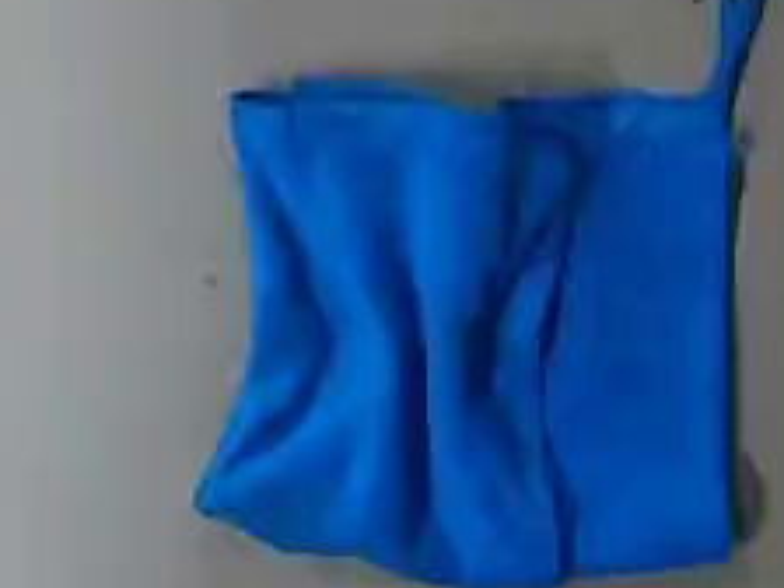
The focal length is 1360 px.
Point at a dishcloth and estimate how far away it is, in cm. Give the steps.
Location: (491, 327)
Endpoints: (246, 250), (732, 264)
Span in the image = √((732 - 246)² + (264 - 250)²) = 486 px
True span ≈ 14.3 cm
Distance = focal length × true span / span in the image = 1360 × 14.3 / 486 = 40.0 cm
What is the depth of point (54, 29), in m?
0.397
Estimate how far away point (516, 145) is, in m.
0.375
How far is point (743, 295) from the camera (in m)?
0.407
